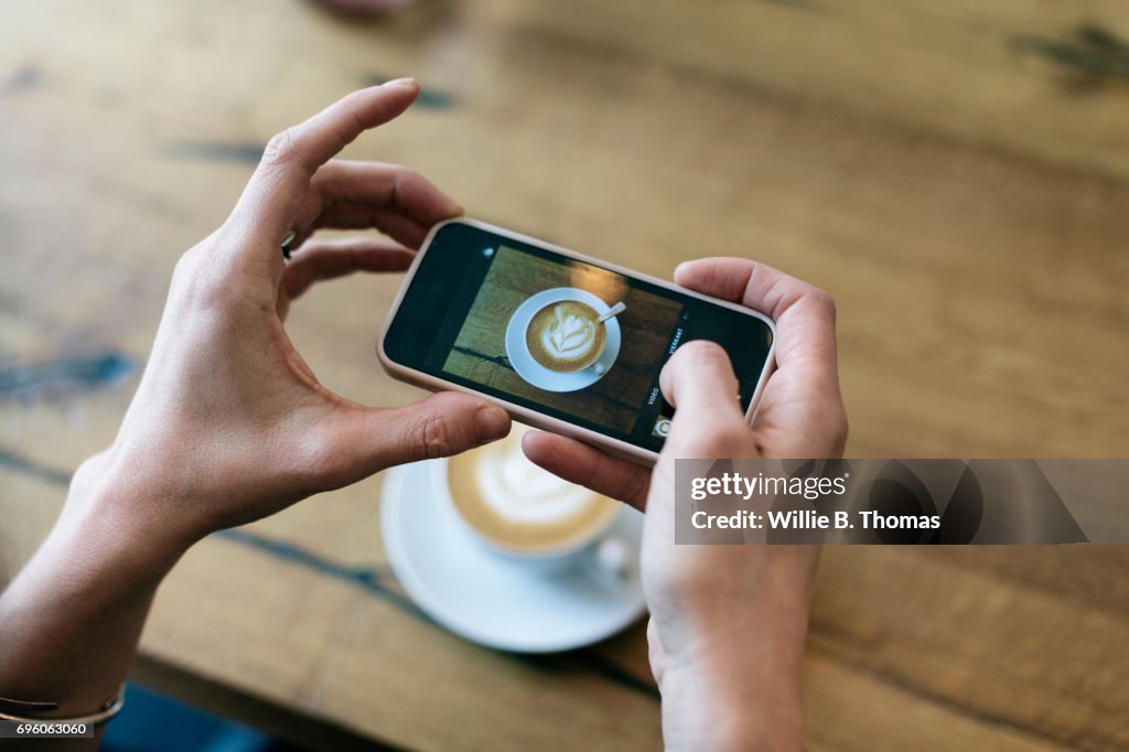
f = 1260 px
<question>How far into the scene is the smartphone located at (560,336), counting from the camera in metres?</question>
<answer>0.467</answer>
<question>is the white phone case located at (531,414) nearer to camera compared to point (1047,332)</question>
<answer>Yes.</answer>
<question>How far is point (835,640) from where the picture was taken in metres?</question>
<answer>0.494</answer>
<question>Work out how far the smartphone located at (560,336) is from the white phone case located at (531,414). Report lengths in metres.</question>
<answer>0.034</answer>
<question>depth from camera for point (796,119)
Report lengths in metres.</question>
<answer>0.592</answer>
